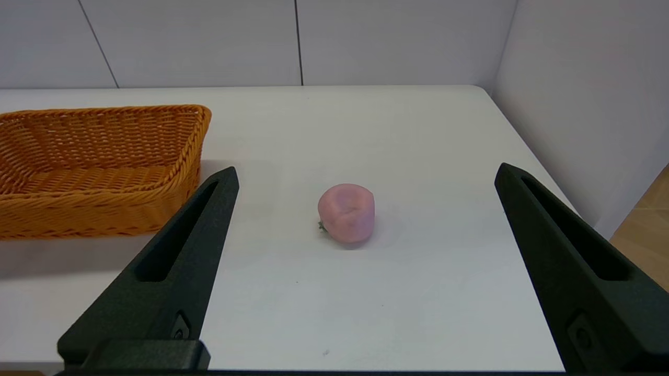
the peach located at (346, 212) or the basket located at (100, 167) nearer to camera
Answer: The peach is in front.
What does the peach located at (346, 212) measure across?
Answer: Close to 5.7 cm.
